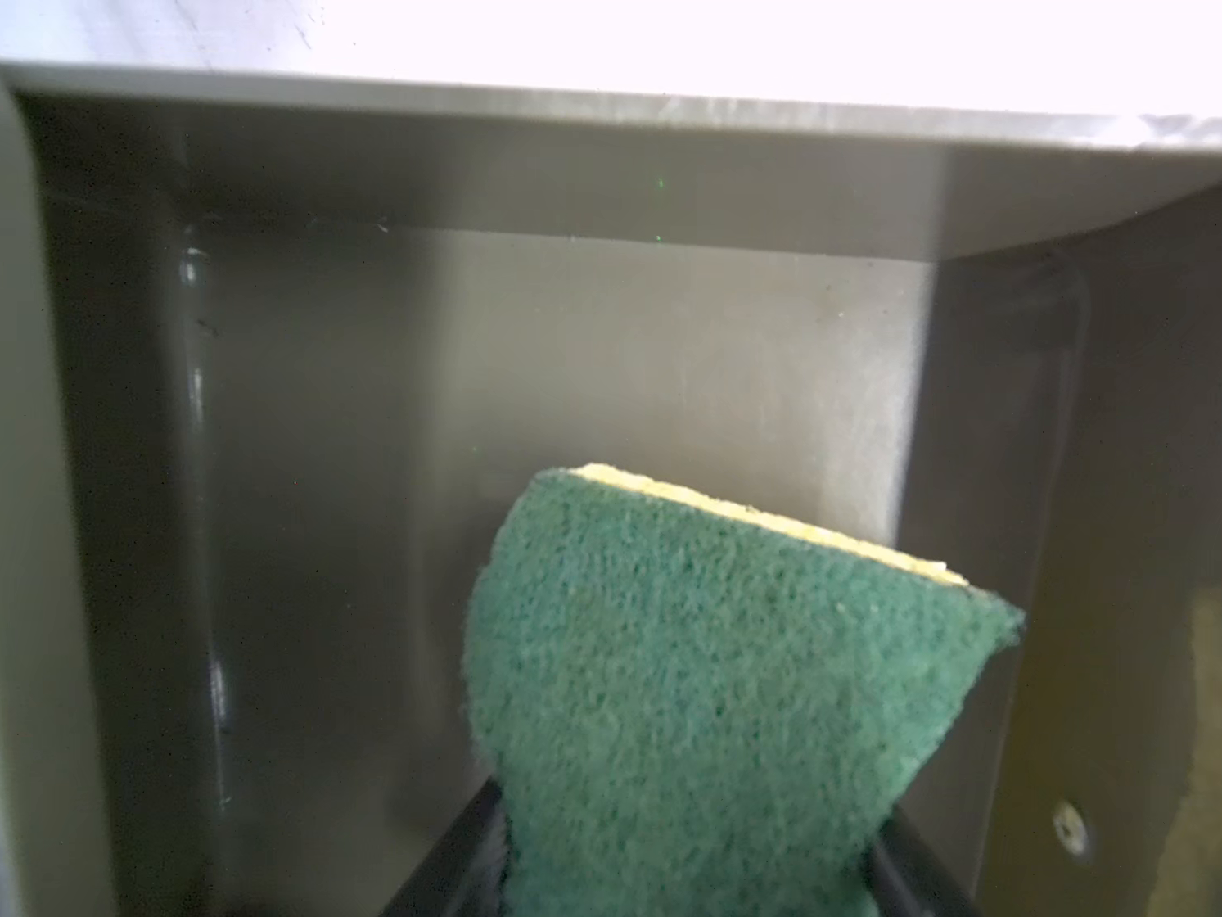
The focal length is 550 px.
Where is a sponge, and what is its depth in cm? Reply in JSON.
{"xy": [722, 666], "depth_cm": 7.3}
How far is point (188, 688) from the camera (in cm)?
12.8
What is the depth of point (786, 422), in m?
0.113
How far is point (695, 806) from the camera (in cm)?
7.5
